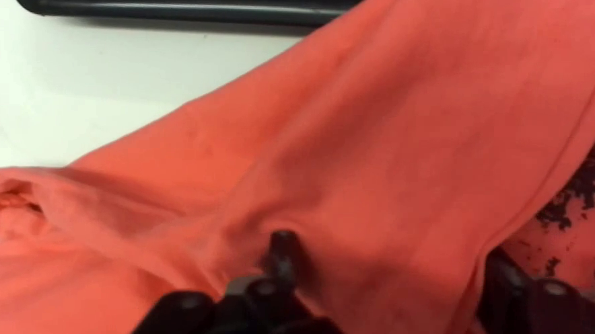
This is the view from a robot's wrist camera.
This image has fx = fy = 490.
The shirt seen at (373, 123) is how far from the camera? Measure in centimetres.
I'd estimate 16.4 centimetres.
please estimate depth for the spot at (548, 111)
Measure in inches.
It's roughly 6.3 inches from the lens.
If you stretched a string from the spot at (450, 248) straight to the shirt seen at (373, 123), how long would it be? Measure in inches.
Just about 1.8 inches.
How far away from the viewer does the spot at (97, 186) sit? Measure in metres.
0.208 metres from the camera.
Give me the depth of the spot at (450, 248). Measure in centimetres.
Close to 15.2 centimetres.
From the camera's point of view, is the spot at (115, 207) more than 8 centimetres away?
Yes
